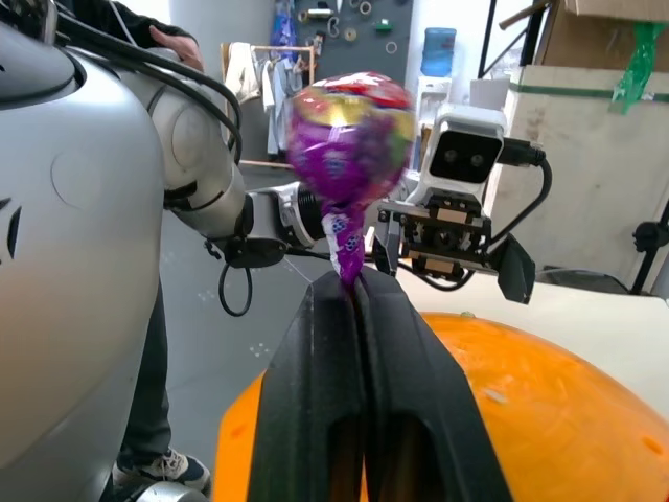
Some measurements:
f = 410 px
In this image, the depth of the spot at x=625, y=225 is roughly 0.997 m.
In this image, the depth of the spot at x=97, y=203 is roughly 0.187 m.
In this image, the depth of the spot at x=134, y=63 is roughly 0.229 m.
In this image, the depth of the spot at x=493, y=132 is roughly 0.240 m.
In this image, the depth of the spot at x=302, y=99 is roughly 0.092 m.
In this image, the depth of the spot at x=118, y=62 is roughly 0.225 m.
